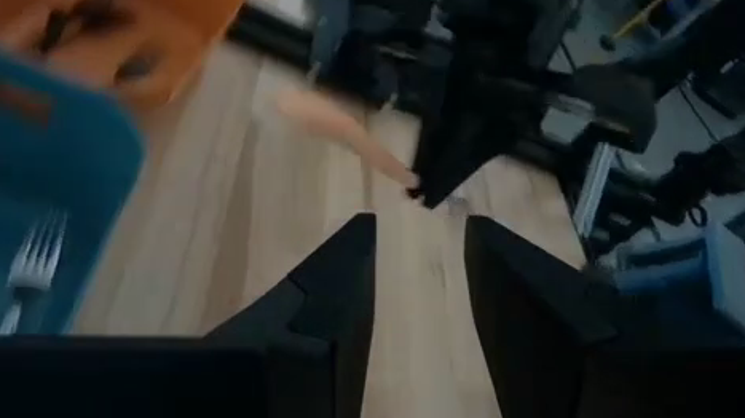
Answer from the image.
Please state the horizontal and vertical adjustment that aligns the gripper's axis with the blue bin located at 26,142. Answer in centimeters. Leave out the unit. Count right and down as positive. (-24.6, 5.3)
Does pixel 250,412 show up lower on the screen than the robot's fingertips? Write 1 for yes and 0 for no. 1
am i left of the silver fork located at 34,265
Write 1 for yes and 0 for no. 0
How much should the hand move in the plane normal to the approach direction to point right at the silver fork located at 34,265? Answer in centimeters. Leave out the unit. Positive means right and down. (-24.1, 12.9)
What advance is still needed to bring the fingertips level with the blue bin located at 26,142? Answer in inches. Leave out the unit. 8.7
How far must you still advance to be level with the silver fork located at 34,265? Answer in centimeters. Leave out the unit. 19.4
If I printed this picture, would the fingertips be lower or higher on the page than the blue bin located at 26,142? lower
